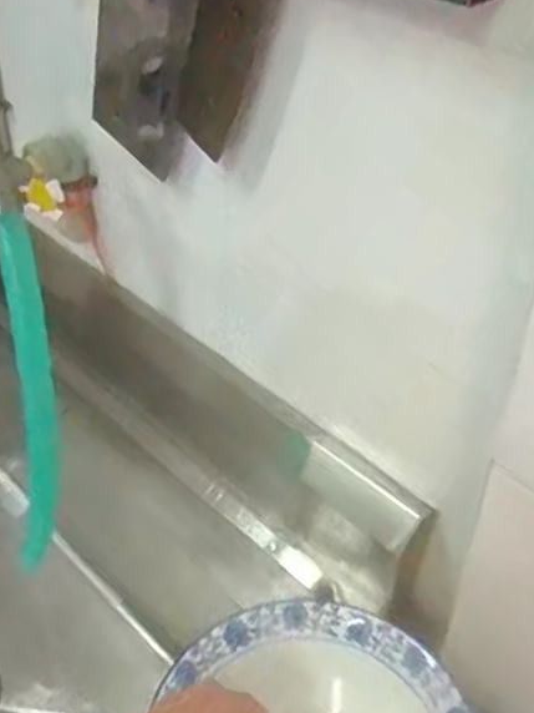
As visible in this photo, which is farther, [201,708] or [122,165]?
[122,165]

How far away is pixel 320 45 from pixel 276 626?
427 millimetres

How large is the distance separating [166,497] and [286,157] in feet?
1.728

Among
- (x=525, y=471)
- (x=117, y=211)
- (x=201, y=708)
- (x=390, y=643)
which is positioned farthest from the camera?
(x=117, y=211)

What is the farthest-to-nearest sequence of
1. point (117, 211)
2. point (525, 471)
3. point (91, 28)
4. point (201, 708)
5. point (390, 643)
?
1. point (117, 211)
2. point (91, 28)
3. point (390, 643)
4. point (525, 471)
5. point (201, 708)

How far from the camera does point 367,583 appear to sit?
709mm

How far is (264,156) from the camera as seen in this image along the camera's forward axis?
621 mm

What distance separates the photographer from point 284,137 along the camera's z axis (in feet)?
1.972

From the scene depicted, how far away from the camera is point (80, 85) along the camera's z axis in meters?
0.760

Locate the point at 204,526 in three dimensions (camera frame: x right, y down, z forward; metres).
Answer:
(-0.075, 0.206, 0.978)

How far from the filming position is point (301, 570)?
28.43 inches

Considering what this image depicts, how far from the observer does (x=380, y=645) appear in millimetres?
607

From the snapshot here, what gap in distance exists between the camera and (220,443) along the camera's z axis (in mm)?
996

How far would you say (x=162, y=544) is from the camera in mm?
984

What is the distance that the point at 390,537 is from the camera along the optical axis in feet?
2.171

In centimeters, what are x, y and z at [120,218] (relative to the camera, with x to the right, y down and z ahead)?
(-15.3, -14.3, 82.6)

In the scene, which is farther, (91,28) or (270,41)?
(91,28)

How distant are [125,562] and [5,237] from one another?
550mm

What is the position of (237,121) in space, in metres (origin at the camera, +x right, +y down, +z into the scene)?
(-0.023, -0.183, 0.611)

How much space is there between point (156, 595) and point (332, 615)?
403mm

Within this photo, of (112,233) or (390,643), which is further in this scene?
(112,233)

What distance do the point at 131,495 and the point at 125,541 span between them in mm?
56

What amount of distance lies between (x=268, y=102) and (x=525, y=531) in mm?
363
